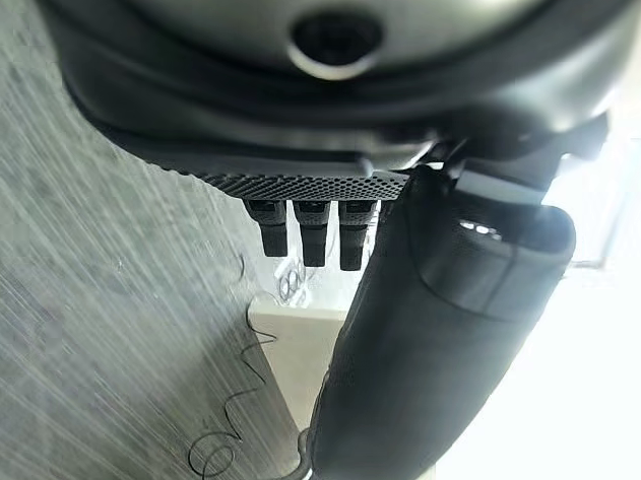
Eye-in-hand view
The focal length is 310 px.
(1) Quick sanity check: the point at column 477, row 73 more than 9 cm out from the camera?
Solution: No
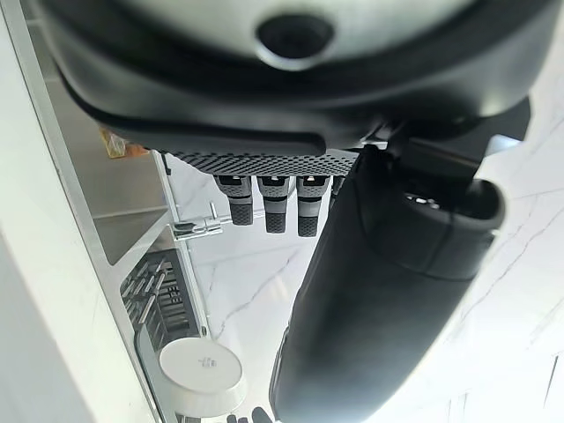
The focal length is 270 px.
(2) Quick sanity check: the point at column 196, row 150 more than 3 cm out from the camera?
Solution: Yes
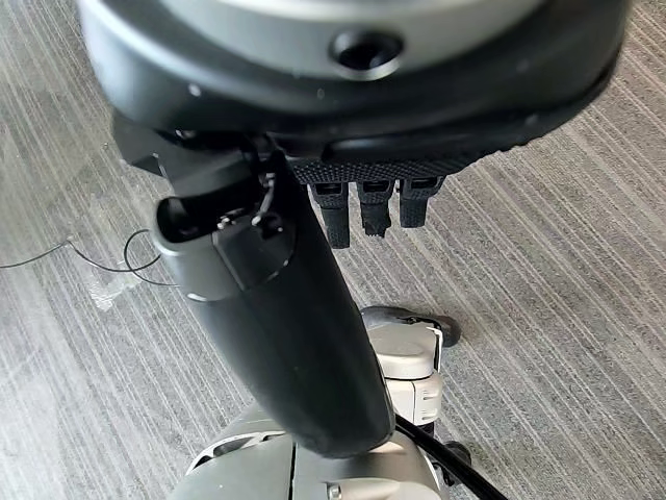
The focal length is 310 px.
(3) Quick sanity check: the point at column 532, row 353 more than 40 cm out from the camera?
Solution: Yes
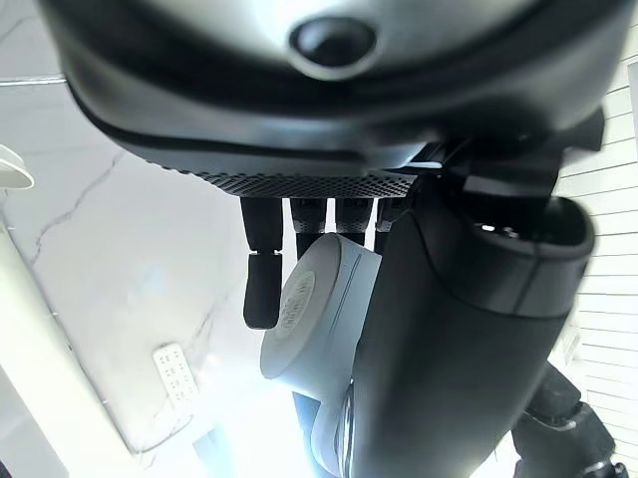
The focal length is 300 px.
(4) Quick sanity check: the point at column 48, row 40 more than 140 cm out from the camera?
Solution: No
